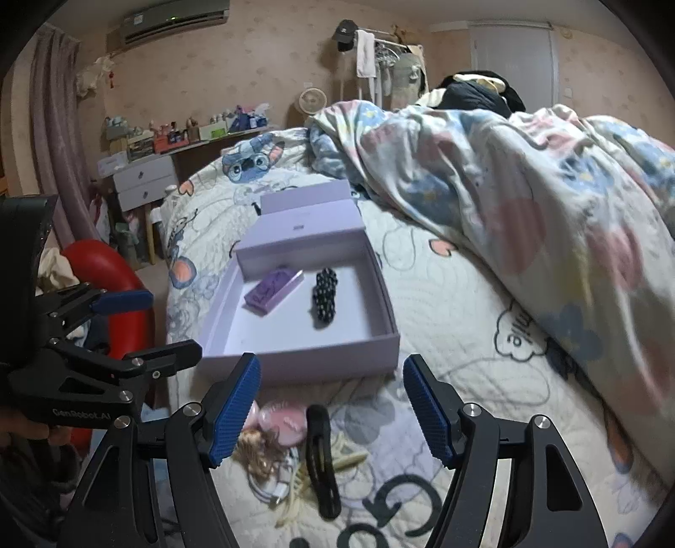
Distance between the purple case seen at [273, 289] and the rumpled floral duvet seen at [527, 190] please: It comes to 16.1 inches.
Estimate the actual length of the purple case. close to 3.6 inches
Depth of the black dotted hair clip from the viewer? Depth: 13.3 inches.
